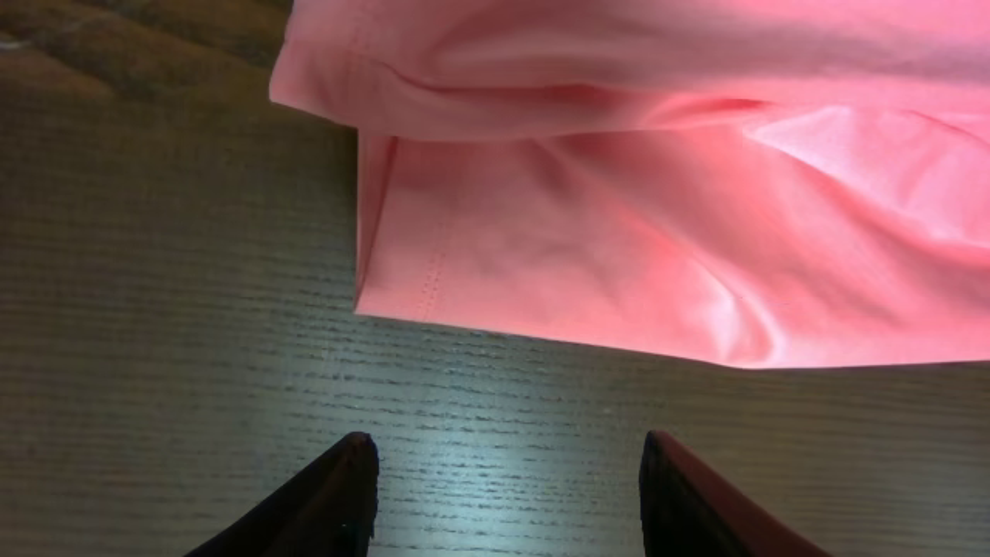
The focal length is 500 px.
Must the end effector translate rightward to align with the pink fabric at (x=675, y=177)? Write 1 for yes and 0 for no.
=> 1
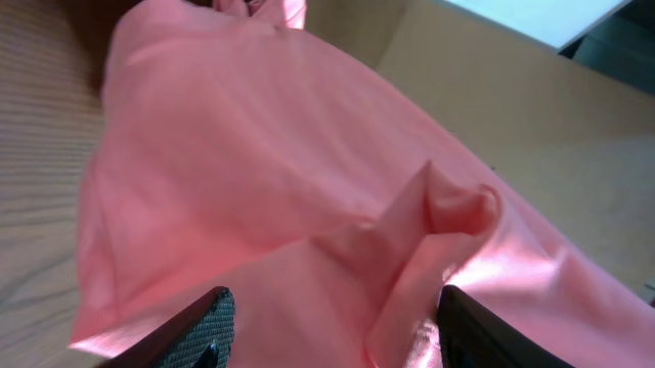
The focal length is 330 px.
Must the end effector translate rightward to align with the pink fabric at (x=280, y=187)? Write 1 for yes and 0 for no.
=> 0
